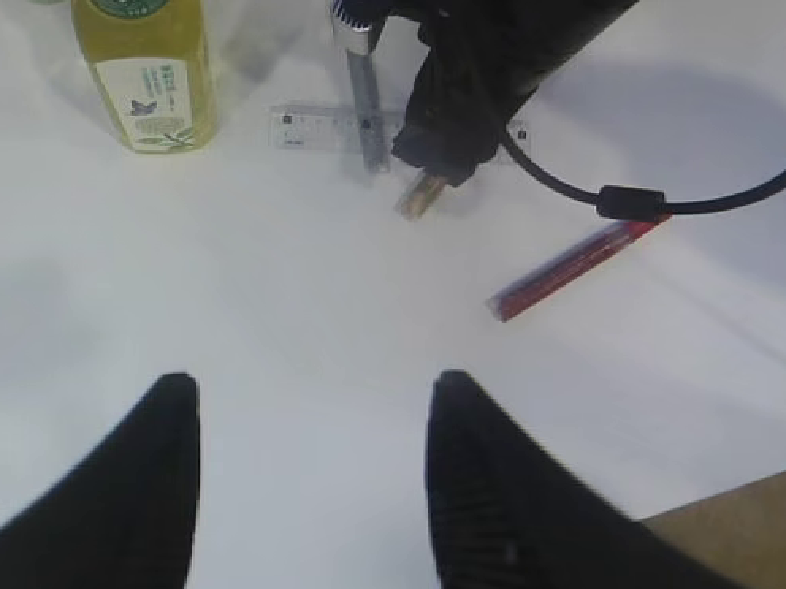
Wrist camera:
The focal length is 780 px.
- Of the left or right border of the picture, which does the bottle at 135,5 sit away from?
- right
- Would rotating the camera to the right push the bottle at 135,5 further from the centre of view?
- yes
